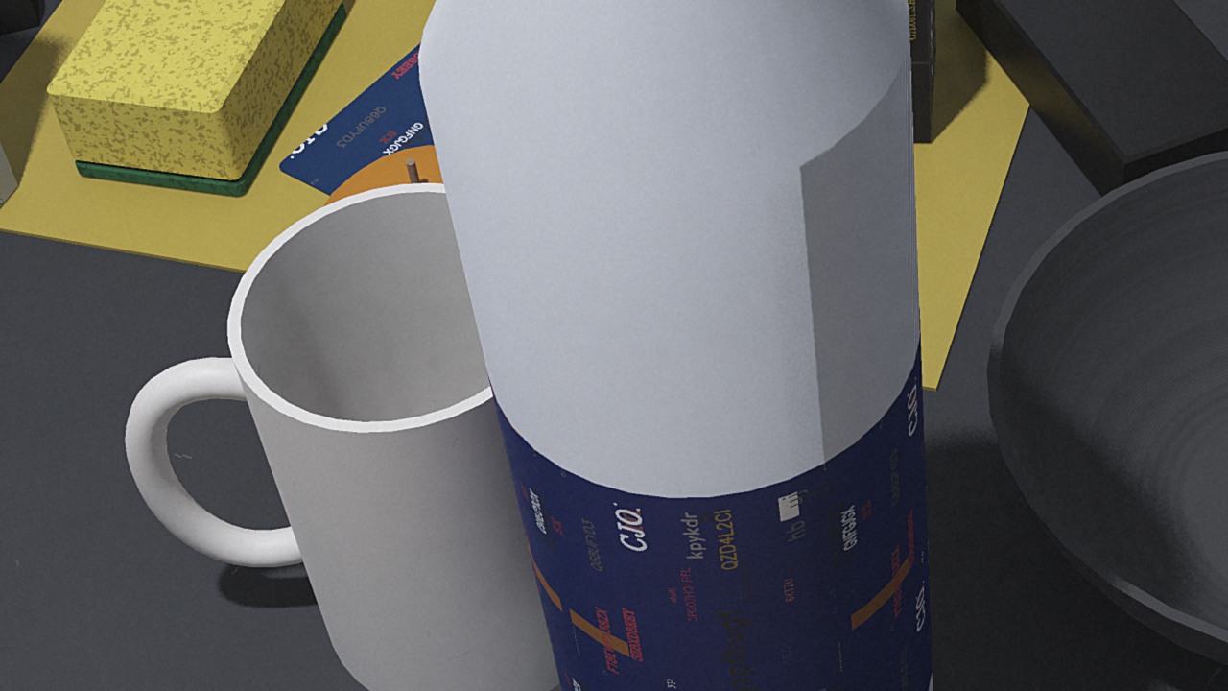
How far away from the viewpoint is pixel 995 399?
58.8 centimetres

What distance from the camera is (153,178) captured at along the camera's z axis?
2.483ft

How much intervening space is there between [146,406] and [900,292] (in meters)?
0.213

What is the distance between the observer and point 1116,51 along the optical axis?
712 mm

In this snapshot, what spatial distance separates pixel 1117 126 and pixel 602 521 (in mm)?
290

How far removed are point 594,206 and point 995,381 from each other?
224 mm

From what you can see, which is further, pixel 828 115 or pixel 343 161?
pixel 343 161

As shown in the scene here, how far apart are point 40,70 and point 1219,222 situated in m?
0.402

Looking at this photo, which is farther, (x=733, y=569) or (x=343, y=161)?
(x=343, y=161)

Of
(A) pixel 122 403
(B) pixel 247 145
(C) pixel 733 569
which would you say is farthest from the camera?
(B) pixel 247 145

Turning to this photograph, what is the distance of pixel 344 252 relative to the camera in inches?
23.13

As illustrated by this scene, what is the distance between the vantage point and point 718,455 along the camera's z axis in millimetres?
438

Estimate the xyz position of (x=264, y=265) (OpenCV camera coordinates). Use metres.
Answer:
(-0.084, -0.019, 0.568)

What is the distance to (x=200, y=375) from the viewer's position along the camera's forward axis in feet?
1.856

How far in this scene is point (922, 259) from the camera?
69.7cm

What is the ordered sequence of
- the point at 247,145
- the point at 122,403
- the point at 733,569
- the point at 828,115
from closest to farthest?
1. the point at 828,115
2. the point at 733,569
3. the point at 122,403
4. the point at 247,145

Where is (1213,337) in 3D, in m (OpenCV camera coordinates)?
(0.165, -0.002, 0.647)

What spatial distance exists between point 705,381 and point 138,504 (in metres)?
0.292

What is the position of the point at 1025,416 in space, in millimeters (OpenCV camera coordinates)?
(106, 18, 606)

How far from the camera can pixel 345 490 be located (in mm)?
545

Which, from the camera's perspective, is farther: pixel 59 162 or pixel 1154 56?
pixel 59 162

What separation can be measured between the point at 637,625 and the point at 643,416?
6.8 cm

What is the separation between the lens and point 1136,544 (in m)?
0.608
